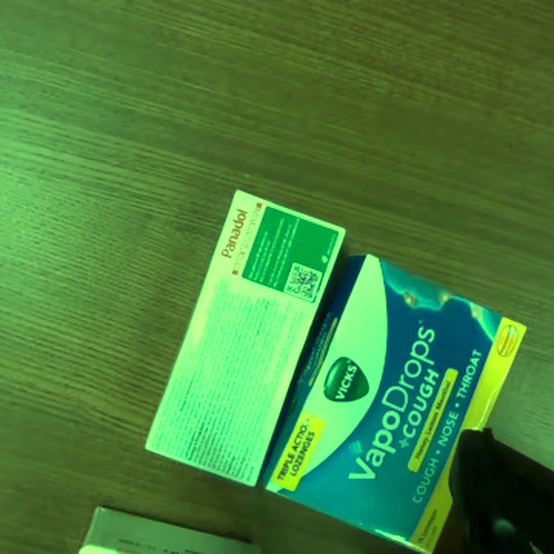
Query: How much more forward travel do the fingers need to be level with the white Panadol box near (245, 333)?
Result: I'd say 11.3cm.
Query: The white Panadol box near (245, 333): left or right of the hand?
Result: Looks like right.
